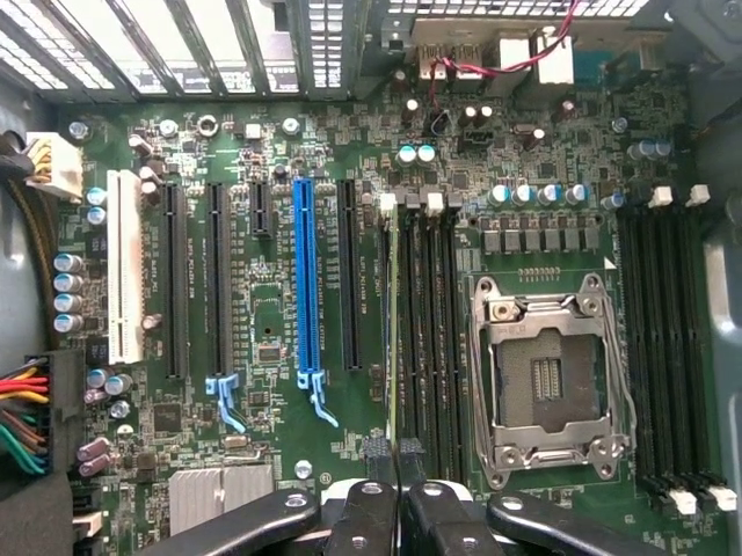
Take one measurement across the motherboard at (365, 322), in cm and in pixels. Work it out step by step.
Physical span ≈ 31.5 cm
Edges: (59, 331), (705, 314)
Span in the image = √((705 − 59)² + (331 − 314)²) = 646 px
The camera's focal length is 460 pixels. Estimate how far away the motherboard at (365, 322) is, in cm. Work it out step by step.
Depth = focal length × physical span ÷ span in the image = 460 × 31.5 ÷ 646 = 22.4 cm
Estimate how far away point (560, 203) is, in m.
0.23
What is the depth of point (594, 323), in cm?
22.3
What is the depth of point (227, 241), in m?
0.21
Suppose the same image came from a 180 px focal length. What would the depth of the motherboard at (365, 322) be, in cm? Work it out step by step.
Depth = focal length × physical span ÷ span in the image = 180 × 31.5 ÷ 646 = 8.8 cm
